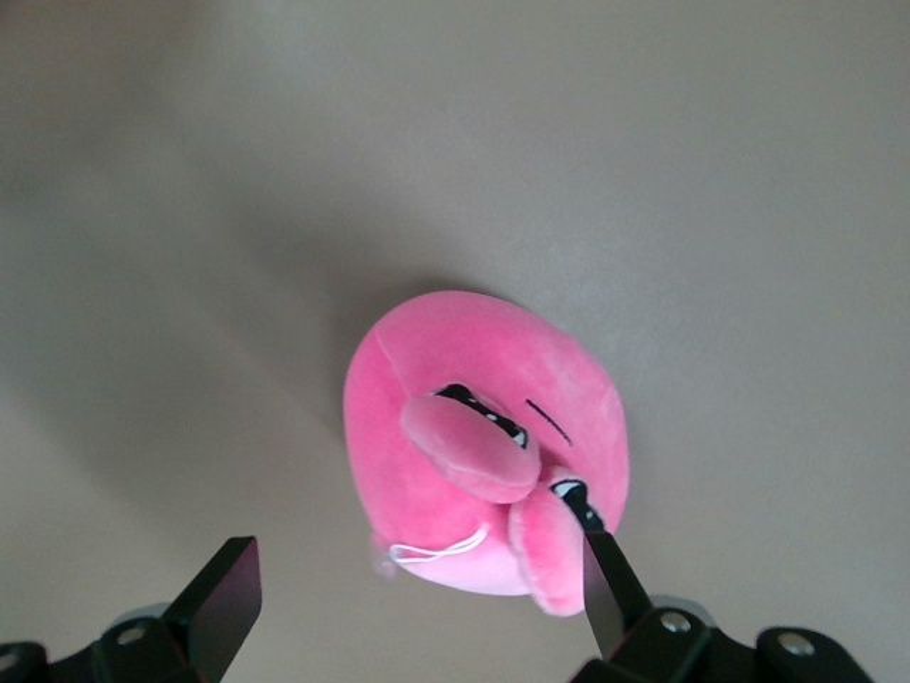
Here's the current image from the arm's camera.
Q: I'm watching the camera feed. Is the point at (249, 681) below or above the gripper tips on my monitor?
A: In the photo, the point at (249, 681) is below the gripper tips.
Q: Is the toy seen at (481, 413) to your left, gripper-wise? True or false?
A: False
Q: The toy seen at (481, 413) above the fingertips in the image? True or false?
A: True.
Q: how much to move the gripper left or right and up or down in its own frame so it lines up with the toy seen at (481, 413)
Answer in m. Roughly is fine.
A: It's 0.02 m right and 0.02 m up.
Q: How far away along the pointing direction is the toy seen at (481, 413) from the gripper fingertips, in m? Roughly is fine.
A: It's 0.07 m.
